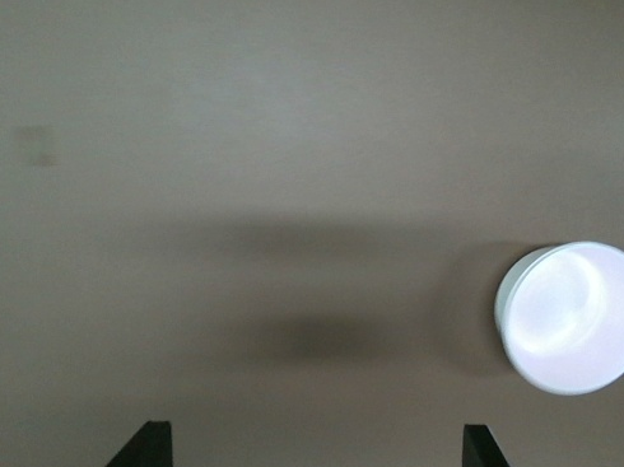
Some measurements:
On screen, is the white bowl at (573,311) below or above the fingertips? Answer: In the shot, the white bowl at (573,311) is above the fingertips.
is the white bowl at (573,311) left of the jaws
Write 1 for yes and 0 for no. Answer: 0
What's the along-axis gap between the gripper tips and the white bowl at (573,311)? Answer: Depth-wise, along the approach, the white bowl at (573,311) lies in front of the fingers by 0.258 metres.
